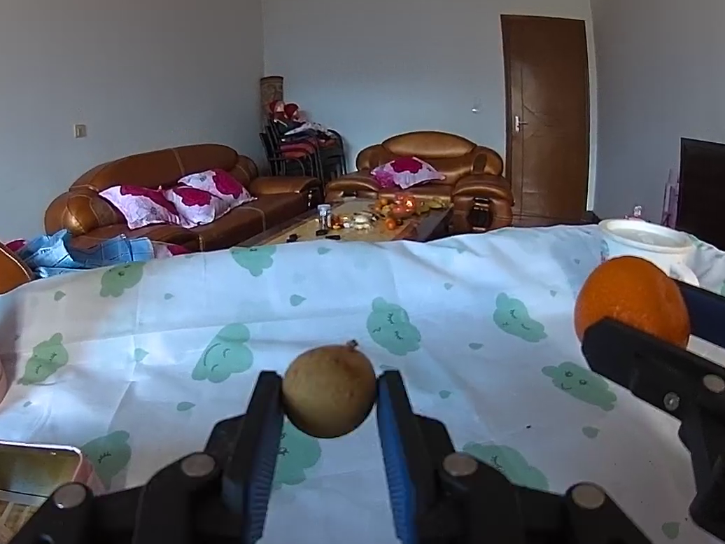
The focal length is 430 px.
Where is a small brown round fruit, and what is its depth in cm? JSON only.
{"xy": [327, 383], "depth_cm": 10.6}
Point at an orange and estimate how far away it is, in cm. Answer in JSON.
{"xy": [627, 288], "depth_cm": 11.4}
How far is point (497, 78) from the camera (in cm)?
364.6
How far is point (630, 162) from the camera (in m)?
2.825
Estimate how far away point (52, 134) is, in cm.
221.5
